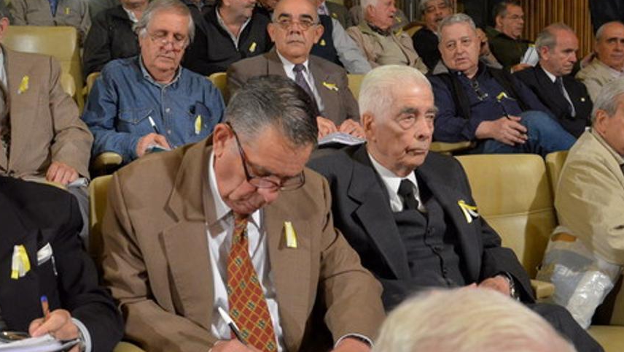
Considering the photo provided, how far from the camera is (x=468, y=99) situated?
15.7 feet

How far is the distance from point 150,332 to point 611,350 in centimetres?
146

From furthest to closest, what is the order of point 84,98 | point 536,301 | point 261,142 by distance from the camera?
point 84,98 → point 536,301 → point 261,142

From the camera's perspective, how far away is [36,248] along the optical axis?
82.1 inches

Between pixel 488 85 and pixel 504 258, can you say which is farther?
pixel 488 85

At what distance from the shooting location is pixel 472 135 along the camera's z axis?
4.64 metres

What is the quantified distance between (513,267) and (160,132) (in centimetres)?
151

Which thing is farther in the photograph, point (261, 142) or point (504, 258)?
point (504, 258)

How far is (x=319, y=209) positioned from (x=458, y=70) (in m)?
2.49

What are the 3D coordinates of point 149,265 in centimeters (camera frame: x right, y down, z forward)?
(-39, 21, 226)

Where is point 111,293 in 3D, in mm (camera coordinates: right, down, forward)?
(-475, 280, 2253)

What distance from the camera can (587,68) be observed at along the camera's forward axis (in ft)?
19.3

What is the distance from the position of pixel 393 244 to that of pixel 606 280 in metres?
0.81

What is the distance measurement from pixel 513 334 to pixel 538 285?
2304 millimetres

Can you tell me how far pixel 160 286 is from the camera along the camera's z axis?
2.27 meters

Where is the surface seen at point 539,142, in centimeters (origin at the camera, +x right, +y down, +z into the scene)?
(110, -16, 469)

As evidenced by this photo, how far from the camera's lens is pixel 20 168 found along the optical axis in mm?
3242

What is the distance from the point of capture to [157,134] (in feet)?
11.9

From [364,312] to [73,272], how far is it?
2.39 ft

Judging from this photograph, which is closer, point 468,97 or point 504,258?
point 504,258

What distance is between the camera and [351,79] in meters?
4.80

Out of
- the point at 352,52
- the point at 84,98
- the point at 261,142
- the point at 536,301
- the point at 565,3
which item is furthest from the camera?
the point at 565,3

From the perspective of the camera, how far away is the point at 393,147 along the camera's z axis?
290 centimetres
